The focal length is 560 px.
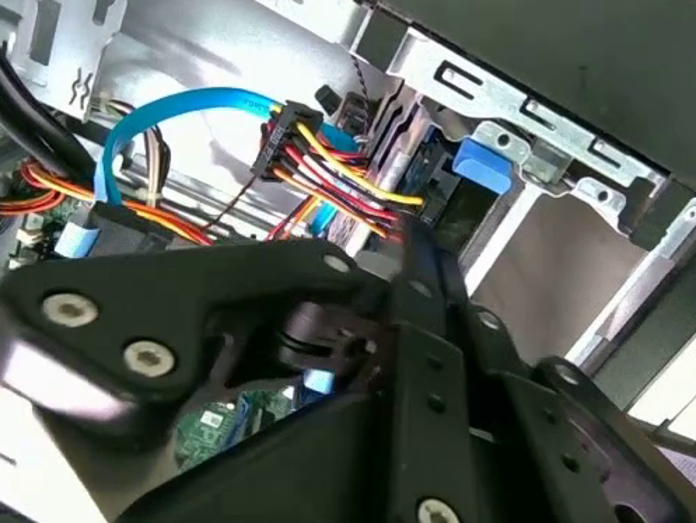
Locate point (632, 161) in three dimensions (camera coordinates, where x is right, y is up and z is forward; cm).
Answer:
(7.7, 2.7, 14.7)

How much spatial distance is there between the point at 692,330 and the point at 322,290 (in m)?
0.13

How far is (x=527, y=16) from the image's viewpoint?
0.421 feet

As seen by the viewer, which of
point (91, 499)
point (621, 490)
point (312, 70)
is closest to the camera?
point (91, 499)

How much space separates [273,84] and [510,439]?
0.848ft

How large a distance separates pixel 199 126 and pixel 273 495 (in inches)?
11.08

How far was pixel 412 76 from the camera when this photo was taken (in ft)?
0.46

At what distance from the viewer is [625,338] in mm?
167

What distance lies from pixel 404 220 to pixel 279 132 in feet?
0.15

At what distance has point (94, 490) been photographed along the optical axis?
6.4cm

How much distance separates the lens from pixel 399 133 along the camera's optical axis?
0.683 feet

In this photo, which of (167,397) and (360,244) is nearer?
(167,397)

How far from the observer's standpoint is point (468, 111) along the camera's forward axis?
14.3 centimetres

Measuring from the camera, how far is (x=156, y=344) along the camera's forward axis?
0.242 feet

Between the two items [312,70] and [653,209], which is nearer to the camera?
[653,209]

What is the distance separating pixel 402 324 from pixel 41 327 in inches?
2.17

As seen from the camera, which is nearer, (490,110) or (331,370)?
(331,370)

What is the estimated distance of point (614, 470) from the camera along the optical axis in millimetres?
99

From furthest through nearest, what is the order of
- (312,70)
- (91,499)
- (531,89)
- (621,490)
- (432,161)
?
(312,70) → (432,161) → (531,89) → (621,490) → (91,499)

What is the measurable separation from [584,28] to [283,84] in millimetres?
202

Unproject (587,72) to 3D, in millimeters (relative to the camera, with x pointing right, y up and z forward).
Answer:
(58, 46, 133)

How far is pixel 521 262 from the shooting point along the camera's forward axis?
0.28 m

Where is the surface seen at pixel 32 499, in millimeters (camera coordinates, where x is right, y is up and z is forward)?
(-41, -31, 73)
